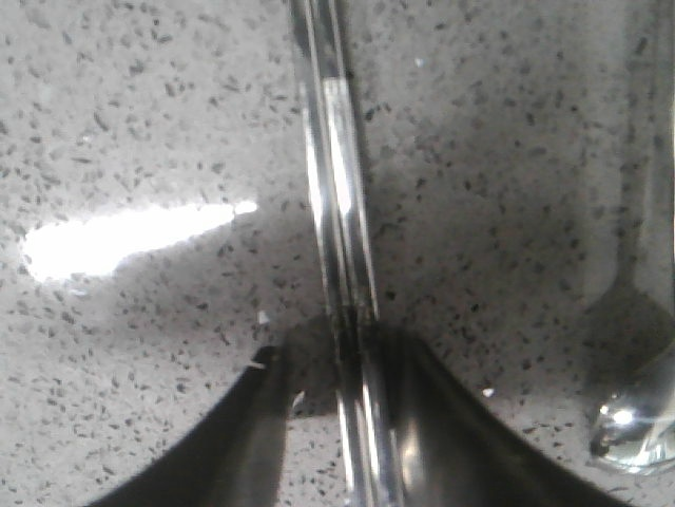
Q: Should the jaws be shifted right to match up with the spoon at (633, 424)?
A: Yep.
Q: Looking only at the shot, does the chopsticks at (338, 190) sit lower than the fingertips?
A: Nope.
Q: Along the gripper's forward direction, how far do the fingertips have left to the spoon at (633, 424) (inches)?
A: ~0.5 inches.
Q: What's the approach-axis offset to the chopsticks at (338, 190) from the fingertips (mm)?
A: ~14 millimeters.
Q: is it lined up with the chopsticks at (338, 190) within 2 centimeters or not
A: Nope.
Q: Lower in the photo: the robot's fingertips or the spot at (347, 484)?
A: The spot at (347, 484).
